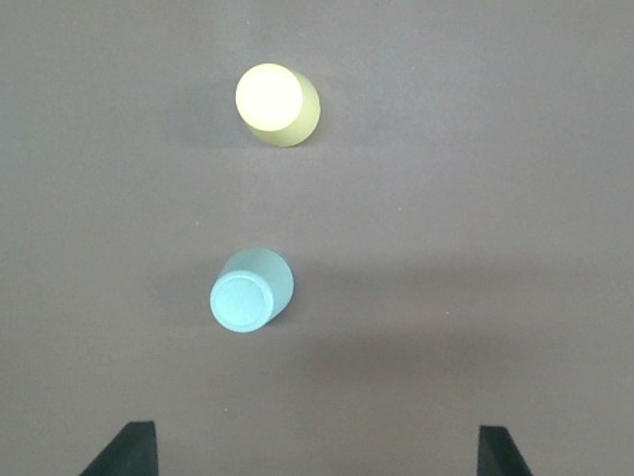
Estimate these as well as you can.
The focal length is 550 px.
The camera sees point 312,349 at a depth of 574 mm.
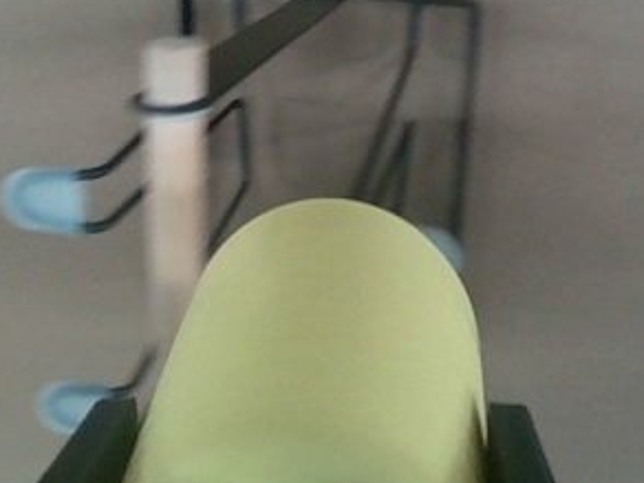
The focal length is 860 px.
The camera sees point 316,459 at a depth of 116 mm.
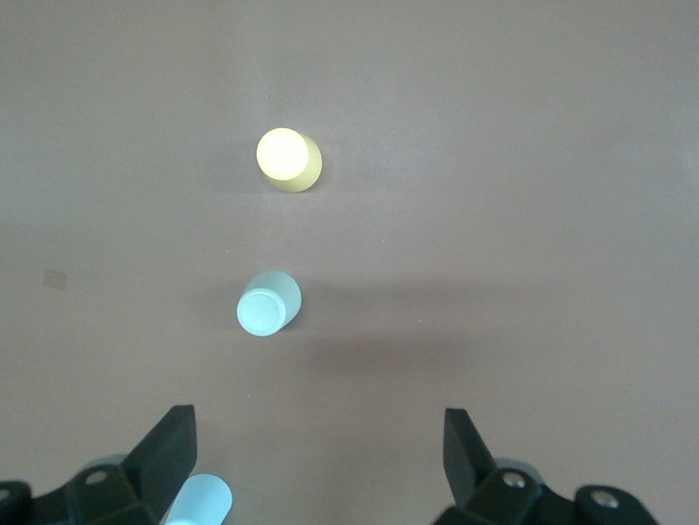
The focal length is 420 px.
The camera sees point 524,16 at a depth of 518 mm.
